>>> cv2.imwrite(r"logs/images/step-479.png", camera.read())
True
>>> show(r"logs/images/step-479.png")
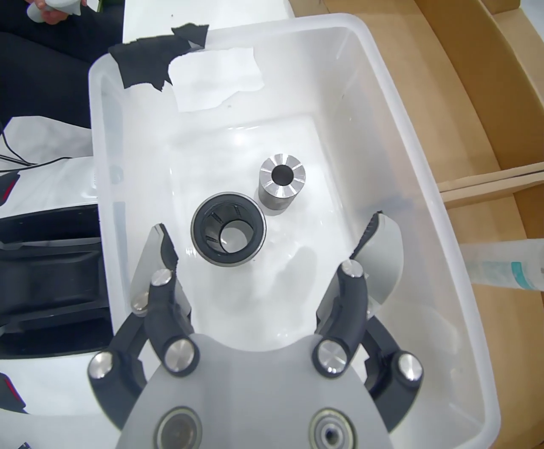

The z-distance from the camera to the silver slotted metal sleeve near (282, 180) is 0.166 metres.
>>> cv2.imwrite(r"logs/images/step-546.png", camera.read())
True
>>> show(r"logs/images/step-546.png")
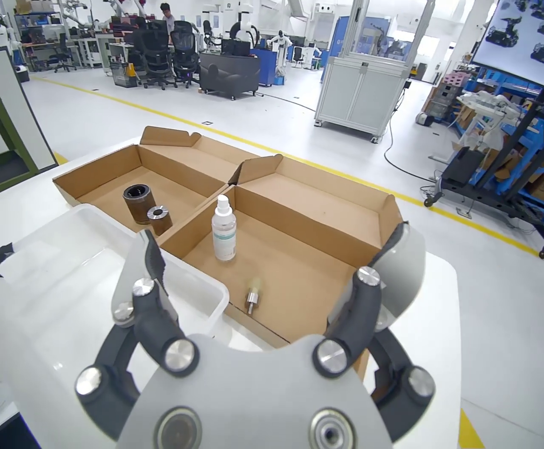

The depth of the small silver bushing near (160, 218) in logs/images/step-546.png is 0.379 metres.
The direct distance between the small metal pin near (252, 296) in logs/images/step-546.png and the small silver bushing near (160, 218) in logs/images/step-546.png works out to 0.221 metres.
